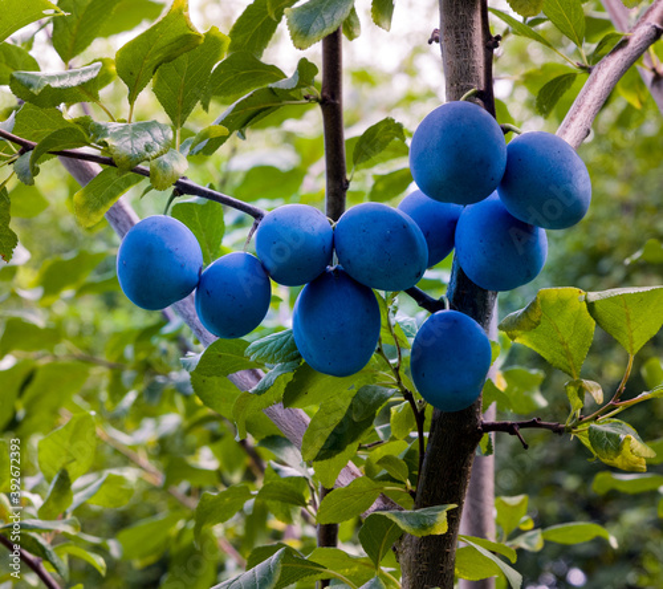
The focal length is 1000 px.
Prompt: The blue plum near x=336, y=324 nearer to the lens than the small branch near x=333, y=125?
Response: yes

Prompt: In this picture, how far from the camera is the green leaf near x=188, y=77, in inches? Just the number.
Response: 16.5

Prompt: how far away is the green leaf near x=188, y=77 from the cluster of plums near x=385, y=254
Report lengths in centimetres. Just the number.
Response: 11.7

